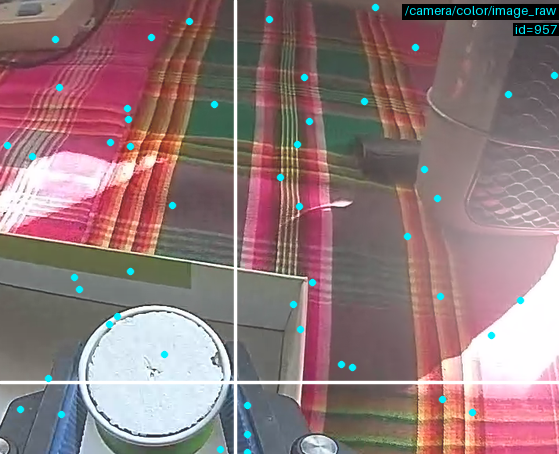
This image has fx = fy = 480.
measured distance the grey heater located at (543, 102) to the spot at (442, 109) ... 0.045 meters
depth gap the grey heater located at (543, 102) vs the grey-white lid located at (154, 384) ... 0.067 meters
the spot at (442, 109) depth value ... 0.193 meters
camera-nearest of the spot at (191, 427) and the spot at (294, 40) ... the spot at (191, 427)
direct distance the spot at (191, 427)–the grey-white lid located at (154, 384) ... 0.013 meters
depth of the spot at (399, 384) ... 0.174 meters
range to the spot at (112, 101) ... 0.262 meters
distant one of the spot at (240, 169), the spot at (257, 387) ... the spot at (240, 169)
